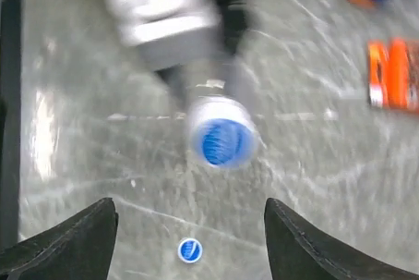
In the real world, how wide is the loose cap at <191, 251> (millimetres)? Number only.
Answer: 29
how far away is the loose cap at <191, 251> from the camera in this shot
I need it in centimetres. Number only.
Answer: 44.1
